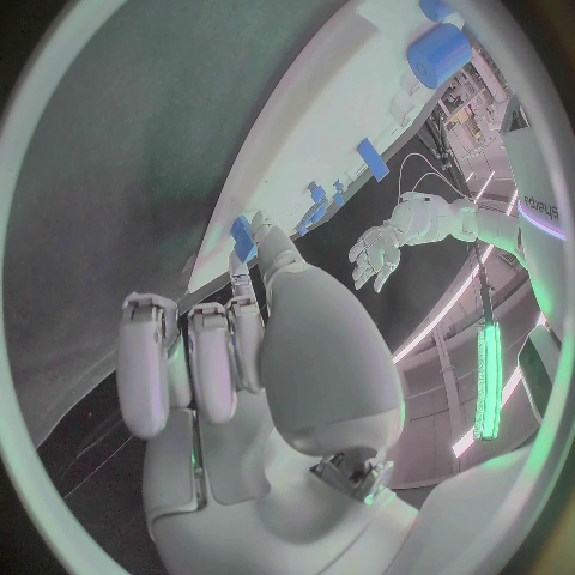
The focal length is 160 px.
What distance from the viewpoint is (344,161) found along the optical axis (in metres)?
0.154

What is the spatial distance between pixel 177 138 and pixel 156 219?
0.125ft

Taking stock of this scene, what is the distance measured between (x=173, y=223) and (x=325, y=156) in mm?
120

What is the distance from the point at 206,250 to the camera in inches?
4.99

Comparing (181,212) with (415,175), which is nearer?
(181,212)

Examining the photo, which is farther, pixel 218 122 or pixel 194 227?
pixel 194 227

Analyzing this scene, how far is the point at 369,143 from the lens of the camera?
0.125 meters

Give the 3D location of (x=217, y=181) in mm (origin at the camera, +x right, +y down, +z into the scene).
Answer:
(-37, -49, 81)

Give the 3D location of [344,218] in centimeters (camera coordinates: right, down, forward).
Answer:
(33.1, -29.1, 79.2)

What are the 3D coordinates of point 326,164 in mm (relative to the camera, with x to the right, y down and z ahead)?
(42, -93, 133)

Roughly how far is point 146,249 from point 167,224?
18mm

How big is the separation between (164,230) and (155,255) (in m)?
0.019

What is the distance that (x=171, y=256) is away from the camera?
0.102 meters

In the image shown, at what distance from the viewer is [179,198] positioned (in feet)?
0.225

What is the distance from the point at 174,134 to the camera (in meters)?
0.041

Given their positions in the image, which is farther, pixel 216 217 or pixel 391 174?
pixel 391 174

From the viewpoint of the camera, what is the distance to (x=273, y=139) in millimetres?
69

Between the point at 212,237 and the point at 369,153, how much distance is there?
161mm

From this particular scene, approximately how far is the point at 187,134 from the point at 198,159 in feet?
0.046

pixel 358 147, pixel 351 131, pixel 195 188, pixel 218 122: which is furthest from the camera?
pixel 358 147

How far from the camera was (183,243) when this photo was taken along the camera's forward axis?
4.02 inches

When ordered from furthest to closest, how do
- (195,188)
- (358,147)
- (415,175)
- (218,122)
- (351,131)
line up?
(415,175)
(358,147)
(351,131)
(195,188)
(218,122)

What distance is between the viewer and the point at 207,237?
11.2 centimetres
